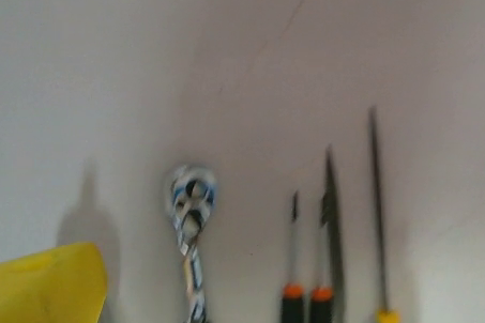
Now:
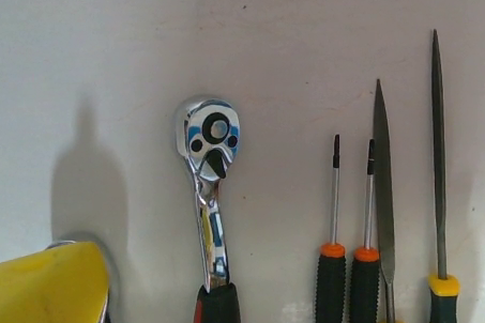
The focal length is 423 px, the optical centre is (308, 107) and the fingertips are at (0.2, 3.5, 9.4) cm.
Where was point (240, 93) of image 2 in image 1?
[217, 160]
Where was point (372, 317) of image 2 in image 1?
out of view
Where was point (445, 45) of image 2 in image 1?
[382, 118]
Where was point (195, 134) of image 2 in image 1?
[179, 196]
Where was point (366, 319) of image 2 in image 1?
out of view
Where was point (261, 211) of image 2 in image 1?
[233, 259]
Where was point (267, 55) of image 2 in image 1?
[239, 129]
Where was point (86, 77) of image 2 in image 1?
[89, 148]
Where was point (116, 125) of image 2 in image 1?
[113, 189]
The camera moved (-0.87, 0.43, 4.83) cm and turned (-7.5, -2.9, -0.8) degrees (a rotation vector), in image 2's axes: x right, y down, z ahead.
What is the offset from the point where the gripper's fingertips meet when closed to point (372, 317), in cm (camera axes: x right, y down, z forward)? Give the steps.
Match in image 1: out of view, so can't triangulate
Depth by eye ≈ 18.9 cm
Right of the camera = (x - centre x) × depth / focal length = (372 - 308) × 18.9 / 423 = 2.9 cm
Down from the camera = (y - centre y) × depth / focal length = (317 - 107) × 18.9 / 423 = 9.4 cm
From the fingertips = (right, down, depth) - fingertips = (2.9, 9.4, 18.9) - (0.2, 3.5, 9.4) = (2.7, 5.9, 9.5) cm
Between the fingers? no
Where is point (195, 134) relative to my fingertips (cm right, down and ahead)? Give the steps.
Match in image 1: (179, 196)
Lens distortion: small
With the camera's turn undone = (179, 196) rotated by (7.5, 2.9, 0.8) degrees = (203, 137)
Disparity in x = 203 - 195 = 8 px, too small to triangulate
Depth by eye ≈ 17.6 cm
Right of the camera = (x - centre x) × depth / focal length = (195 - 308) × 17.6 / 423 = -4.7 cm
Down from the camera = (y - centre y) × depth / focal length = (134 - 107) × 17.6 / 423 = 1.1 cm
From the fingertips = (right, down, depth) - fingertips = (-4.7, 1.1, 17.6) - (0.2, 3.5, 9.4) = (-4.9, -2.4, 8.2) cm
Between the fingers? no
